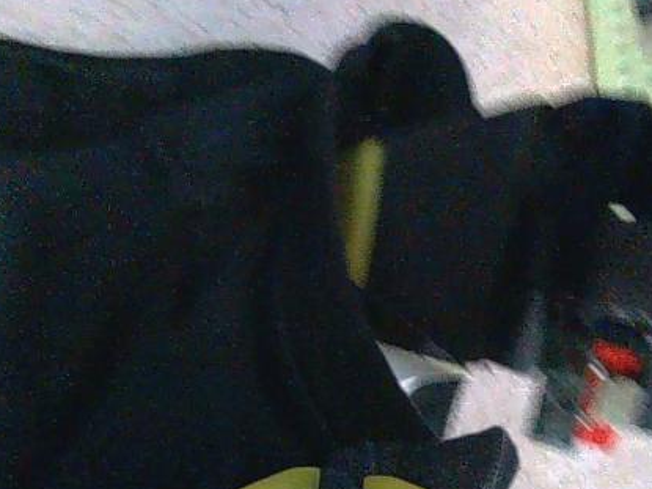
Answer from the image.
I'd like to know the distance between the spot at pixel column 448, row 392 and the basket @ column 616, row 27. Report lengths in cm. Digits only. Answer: 33.6
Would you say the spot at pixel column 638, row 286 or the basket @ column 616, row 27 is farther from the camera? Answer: basket @ column 616, row 27
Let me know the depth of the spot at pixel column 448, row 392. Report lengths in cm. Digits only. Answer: 18.2
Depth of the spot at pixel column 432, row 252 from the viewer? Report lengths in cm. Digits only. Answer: 14.0
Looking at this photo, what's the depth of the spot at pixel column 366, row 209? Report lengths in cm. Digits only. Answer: 14.9
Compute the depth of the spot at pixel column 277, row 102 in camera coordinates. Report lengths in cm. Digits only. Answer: 18.3
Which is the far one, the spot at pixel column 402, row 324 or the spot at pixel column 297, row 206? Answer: spot at pixel column 297, row 206
